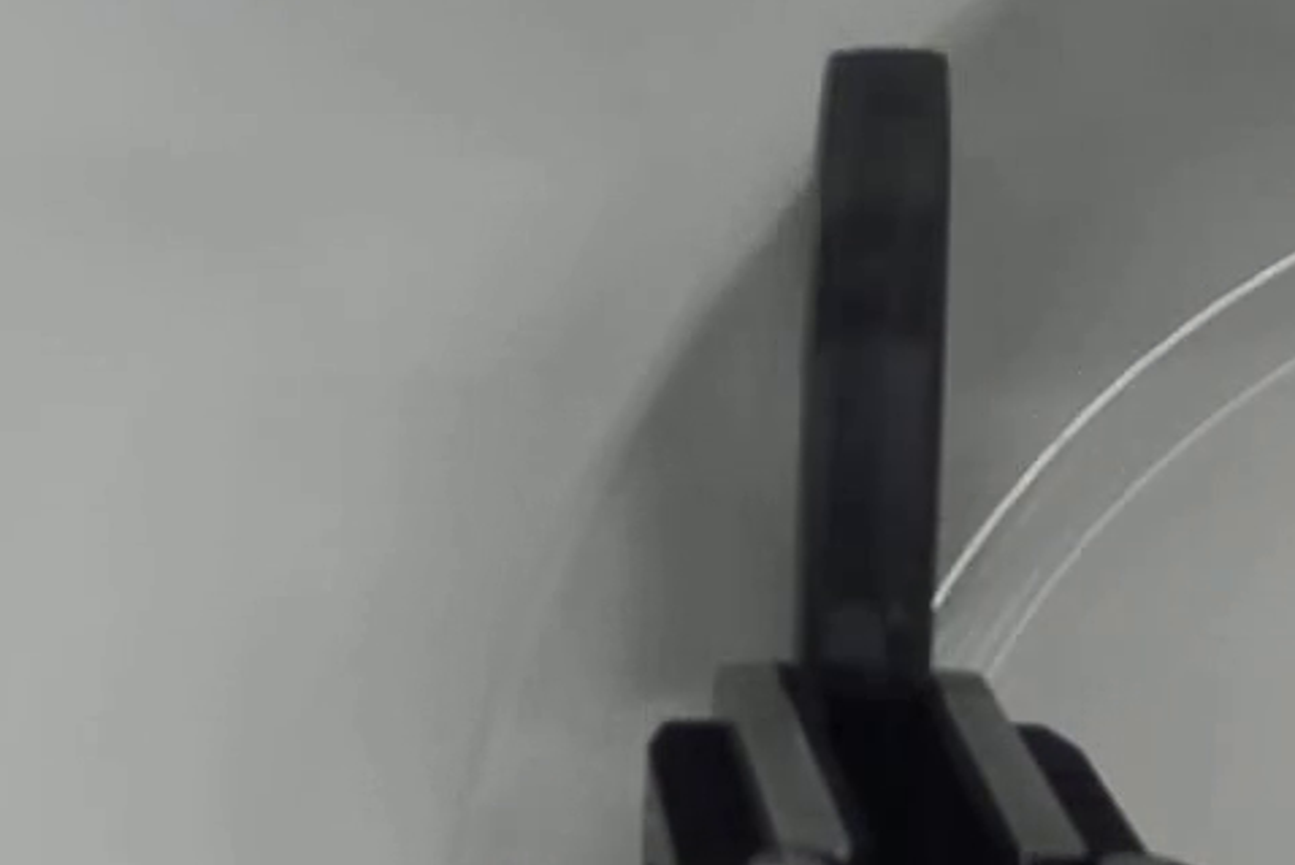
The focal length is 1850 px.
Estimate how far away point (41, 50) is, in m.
0.192
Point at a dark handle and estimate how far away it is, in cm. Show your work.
Position in the image: (879, 329)
Edge pixels: (860, 695), (885, 50)
Apparent size = √((885 − 860)² + (695 − 50)²) = 645 px
Physical size ≈ 5.6 cm
Depth = focal length × physical size / apparent size = 1850 × 5.6 / 645 = 16.1 cm
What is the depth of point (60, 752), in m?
0.207
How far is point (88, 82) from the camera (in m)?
0.192
